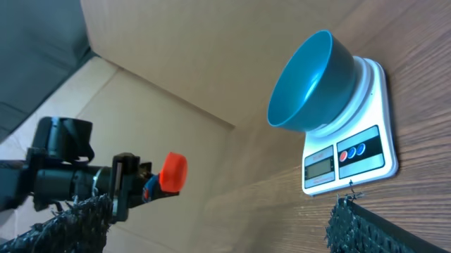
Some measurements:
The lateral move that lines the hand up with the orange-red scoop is 7.9 centimeters to the left.
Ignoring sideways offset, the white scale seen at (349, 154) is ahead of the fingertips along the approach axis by 19.0 centimeters.
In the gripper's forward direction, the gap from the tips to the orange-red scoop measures 21.5 centimeters.
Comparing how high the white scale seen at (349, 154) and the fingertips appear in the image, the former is higher.
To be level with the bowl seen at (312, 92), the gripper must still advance 21.1 centimeters.
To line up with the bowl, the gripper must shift right.
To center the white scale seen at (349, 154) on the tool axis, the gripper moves 16.7 centimeters to the right and 9.0 centimeters down.
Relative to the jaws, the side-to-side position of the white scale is 16.7 centimeters to the right.
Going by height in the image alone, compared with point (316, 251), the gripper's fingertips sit higher.
